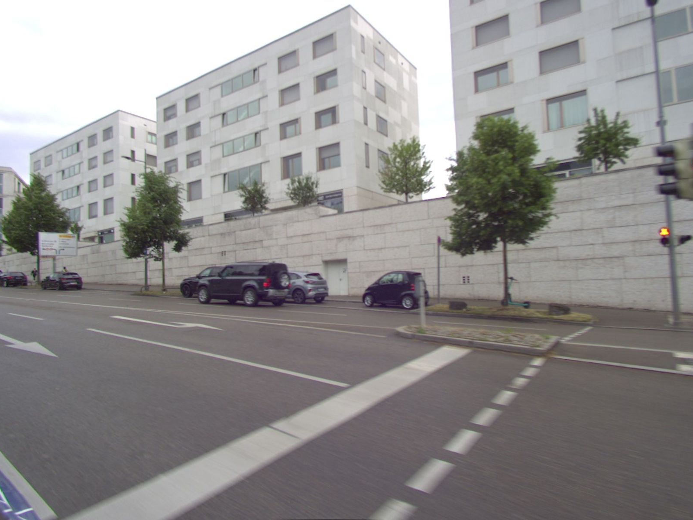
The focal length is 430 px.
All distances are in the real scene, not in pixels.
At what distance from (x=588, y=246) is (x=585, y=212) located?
154 cm

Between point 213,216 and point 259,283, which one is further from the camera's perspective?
point 213,216

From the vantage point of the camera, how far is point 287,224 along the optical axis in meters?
30.2

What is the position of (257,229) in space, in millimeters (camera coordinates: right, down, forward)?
(-6576, -2170, 31740)

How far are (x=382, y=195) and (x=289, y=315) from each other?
22498mm

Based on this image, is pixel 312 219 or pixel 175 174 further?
pixel 175 174

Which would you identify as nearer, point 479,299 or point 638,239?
point 638,239

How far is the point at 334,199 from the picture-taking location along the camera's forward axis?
34.0m

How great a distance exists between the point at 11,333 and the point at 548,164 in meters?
17.1

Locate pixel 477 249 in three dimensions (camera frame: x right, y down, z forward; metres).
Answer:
(5.08, -0.39, 16.98)

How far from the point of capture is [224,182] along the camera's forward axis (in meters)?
41.3

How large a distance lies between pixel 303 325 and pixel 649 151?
2180 cm

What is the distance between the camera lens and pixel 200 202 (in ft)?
143

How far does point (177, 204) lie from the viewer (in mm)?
28468

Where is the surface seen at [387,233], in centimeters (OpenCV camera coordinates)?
(245, -155, 2583)

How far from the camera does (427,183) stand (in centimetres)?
3159

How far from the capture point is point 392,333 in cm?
982

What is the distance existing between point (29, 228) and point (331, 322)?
36967mm

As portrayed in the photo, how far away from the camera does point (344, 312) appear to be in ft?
60.2

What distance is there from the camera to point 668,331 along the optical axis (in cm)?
1296

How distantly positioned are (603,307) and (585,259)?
2.22m

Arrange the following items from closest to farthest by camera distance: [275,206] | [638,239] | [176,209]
[638,239] < [176,209] < [275,206]

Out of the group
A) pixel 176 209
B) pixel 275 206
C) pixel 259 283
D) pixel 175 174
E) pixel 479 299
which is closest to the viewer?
pixel 259 283
